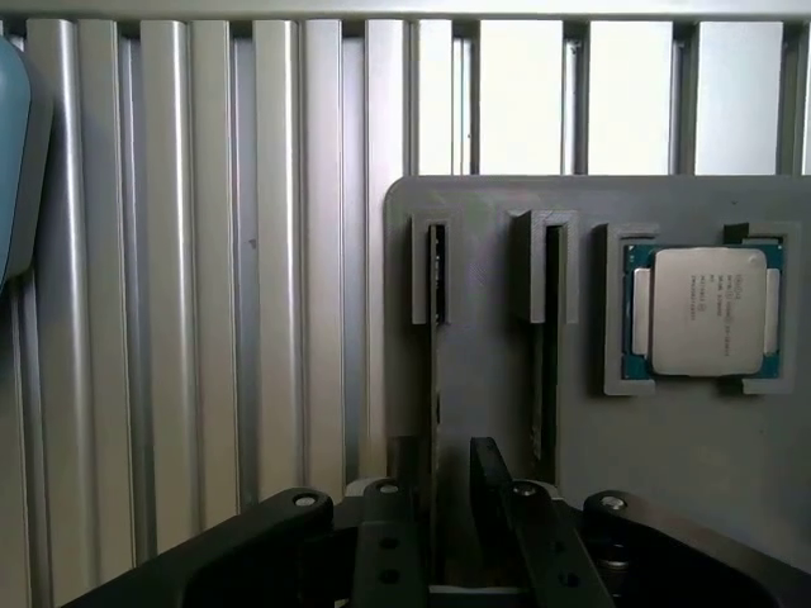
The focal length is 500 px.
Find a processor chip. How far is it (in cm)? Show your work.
Location: (707, 290)
Opposite edges: (707, 247), (707, 375)
Span in the image = 375 - 247 = 128 px
True span ~ 4.2 cm
Distance = focal length * true span / span in the image = 500 * 4.2 / 128 = 16.4 cm
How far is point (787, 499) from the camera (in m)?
0.181
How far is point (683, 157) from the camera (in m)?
0.183
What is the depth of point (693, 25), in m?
0.181
